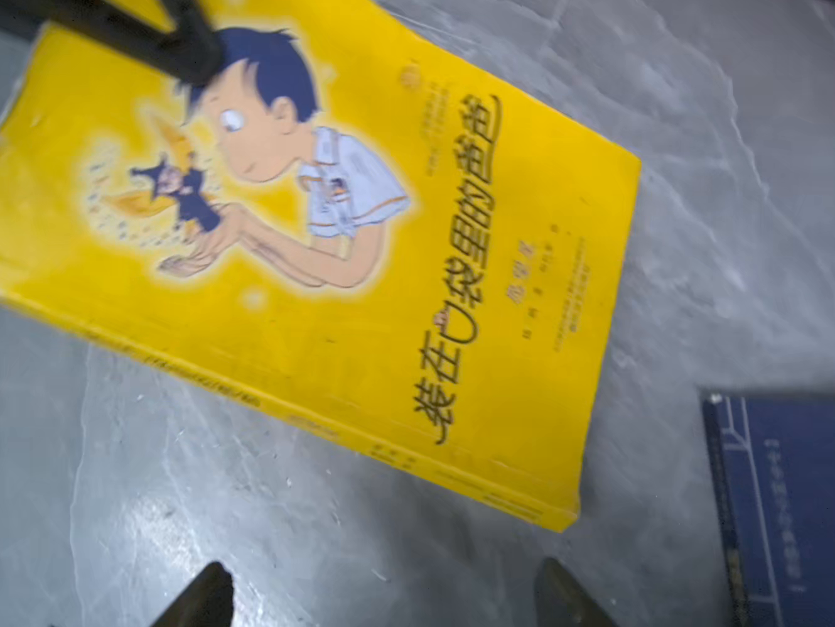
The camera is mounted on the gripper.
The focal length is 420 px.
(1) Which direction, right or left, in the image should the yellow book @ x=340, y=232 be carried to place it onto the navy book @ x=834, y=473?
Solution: Right.
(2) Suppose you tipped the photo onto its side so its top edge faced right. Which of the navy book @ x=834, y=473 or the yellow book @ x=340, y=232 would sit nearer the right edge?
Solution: The yellow book.
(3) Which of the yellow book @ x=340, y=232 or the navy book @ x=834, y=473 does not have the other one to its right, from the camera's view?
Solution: The navy book.
